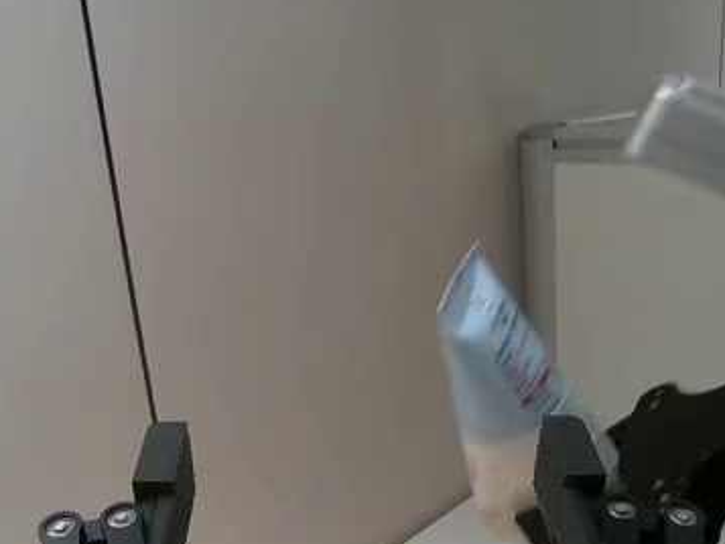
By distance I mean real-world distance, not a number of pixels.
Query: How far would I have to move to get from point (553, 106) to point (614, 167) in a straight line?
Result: approx. 4.9 inches
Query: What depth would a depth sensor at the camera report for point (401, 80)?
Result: approx. 26.3 inches
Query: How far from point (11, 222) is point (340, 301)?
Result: approx. 11.0 inches
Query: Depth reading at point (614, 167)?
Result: approx. 29.5 inches
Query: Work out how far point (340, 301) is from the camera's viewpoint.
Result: approx. 25.4 inches
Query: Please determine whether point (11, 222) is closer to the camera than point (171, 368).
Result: yes
